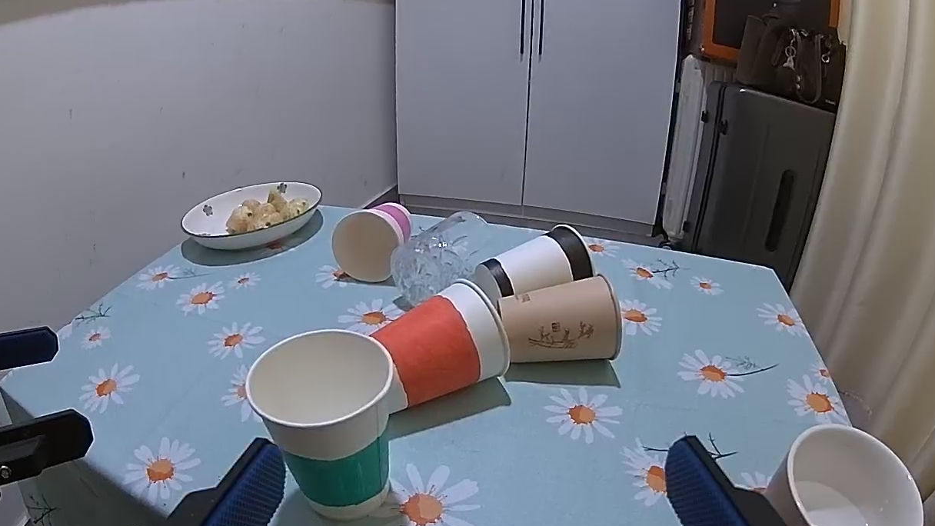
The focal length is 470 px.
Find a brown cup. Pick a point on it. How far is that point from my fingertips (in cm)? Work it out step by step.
Where the fingertips would meet: at (475, 444), depth ≈ 12.9 cm
Brown cup: at (573, 321), depth ≈ 34.4 cm
Ahead = object depth - fingertip depth = 34.4 - 12.9 = 21.5 cm
Right of the fingertips ≈ 7.4 cm
Down from the fingertips ≈ -3.1 cm
Total distance = √(ahead² + right² + down²) = √(21.5² + 7.4² + (-3.1)²) = 22.9 cm
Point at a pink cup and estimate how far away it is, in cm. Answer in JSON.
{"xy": [364, 238], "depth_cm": 46.7}
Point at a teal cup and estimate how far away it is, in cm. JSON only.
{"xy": [317, 387], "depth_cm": 25.0}
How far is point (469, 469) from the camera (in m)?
0.286
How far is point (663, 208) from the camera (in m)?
1.604
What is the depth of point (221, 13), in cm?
77.9
